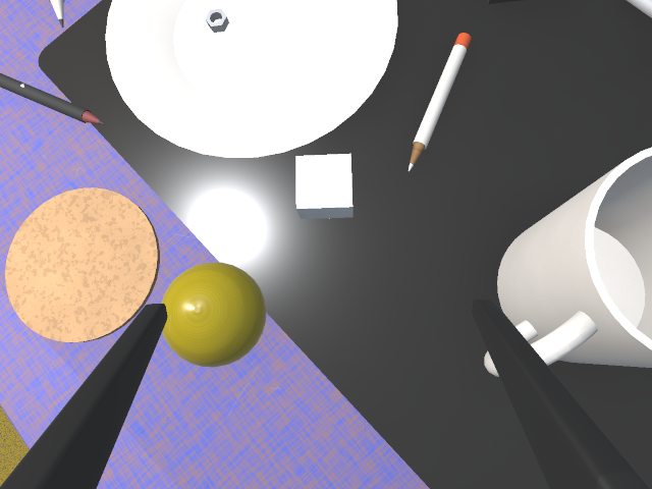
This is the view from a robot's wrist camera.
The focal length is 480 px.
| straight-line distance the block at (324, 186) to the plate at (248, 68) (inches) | 4 |
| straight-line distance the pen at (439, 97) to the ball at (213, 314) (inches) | 8 |
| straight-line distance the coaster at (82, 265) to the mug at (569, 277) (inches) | 11 |
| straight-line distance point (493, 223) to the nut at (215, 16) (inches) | 9 |
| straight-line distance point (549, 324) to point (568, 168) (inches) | 5 |
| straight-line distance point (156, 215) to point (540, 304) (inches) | 9 |
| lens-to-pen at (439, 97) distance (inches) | 12 |
